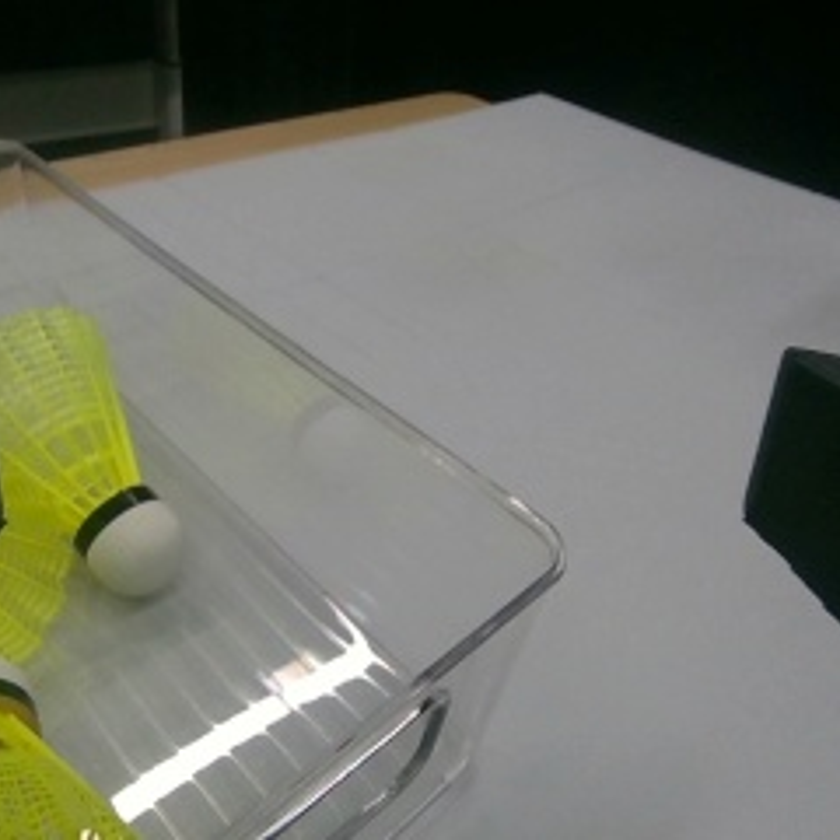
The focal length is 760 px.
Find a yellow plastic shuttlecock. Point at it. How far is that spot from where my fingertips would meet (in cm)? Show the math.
Where the fingertips would meet: at (370, 387), depth ≈ 10.8 cm
Yellow plastic shuttlecock: at (54, 411), depth ≈ 21.3 cm
Forward = object depth - fingertip depth = 21.3 - 10.8 = 10.5 cm
Right of the fingertips ≈ -8.4 cm
Down from the fingertips ≈ 0.2 cm
Straight-line distance = sqrt(forward^2 + right^2 + down^2) = sqrt(10.5^2 + (-8.4)^2 + 0.2^2) = 13.4 cm
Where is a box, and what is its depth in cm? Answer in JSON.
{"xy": [267, 701], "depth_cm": 19.8}
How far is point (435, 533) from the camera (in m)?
0.18
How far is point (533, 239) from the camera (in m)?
0.45
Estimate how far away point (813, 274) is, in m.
0.46
